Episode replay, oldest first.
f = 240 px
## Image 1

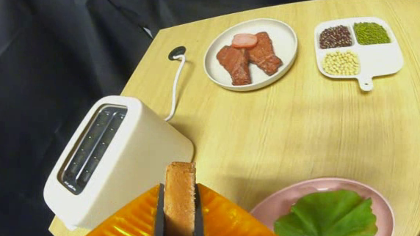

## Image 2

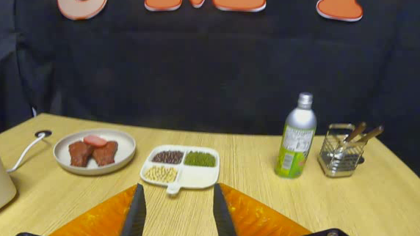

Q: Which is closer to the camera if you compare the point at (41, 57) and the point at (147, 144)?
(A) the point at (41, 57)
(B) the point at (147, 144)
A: (B) the point at (147, 144)
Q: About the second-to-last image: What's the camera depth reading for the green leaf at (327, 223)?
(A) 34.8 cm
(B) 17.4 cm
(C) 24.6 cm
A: (C) 24.6 cm
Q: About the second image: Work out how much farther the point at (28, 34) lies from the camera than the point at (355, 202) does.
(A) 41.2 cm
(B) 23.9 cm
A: (A) 41.2 cm
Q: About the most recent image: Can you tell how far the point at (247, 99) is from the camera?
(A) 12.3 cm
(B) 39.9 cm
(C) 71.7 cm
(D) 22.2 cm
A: (C) 71.7 cm
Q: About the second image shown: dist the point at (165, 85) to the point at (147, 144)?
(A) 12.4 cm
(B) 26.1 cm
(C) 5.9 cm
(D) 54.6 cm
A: (B) 26.1 cm
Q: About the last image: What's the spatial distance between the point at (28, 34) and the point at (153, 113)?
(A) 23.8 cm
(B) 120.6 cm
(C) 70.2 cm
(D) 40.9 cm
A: (C) 70.2 cm
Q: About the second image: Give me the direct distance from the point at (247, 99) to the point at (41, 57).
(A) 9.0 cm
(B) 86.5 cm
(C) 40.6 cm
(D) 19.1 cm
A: (B) 86.5 cm
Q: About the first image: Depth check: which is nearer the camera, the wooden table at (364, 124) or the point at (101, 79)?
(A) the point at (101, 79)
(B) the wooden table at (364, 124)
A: (B) the wooden table at (364, 124)
